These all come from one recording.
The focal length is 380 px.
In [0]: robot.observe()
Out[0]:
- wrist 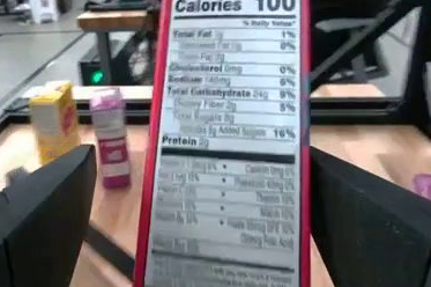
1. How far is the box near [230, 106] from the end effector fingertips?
It measures 2.1 centimeters.
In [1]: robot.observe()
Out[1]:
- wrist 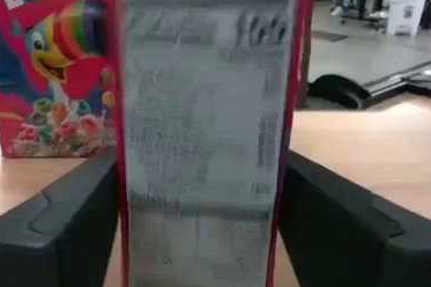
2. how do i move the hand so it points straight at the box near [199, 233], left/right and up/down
Shift 0.2 centimeters left and 0.6 centimeters down.
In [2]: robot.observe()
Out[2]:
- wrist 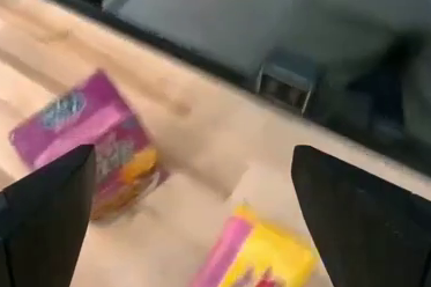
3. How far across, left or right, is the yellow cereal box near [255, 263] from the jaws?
Roughly 3.1 centimeters right.
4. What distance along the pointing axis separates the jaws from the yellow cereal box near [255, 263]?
It's 3.8 centimeters.
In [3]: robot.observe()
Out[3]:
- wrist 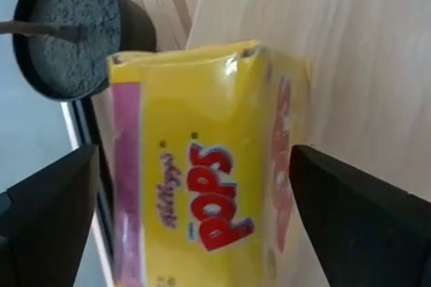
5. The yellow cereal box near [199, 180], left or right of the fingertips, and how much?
Roughly 0.2 centimeters left.
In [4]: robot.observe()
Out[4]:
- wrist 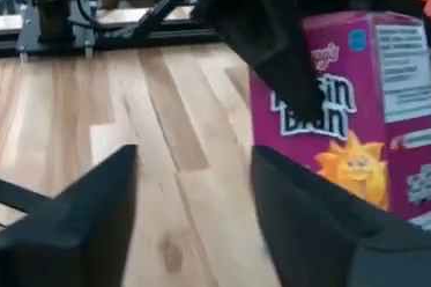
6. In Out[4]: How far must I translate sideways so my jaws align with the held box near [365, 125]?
Around 7.1 centimeters right.
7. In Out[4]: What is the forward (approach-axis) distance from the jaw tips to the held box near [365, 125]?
4.1 centimeters or so.
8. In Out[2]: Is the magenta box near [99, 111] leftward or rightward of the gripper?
Left!
